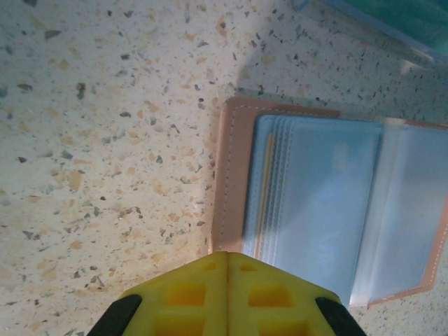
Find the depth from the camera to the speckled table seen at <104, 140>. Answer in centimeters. Estimated at 7.8 cm.
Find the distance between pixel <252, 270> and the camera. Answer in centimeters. I'd estimate 7.7 cm.
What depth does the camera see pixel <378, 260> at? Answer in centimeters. It's roughly 14.2 cm from the lens.
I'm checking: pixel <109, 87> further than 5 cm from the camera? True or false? True.
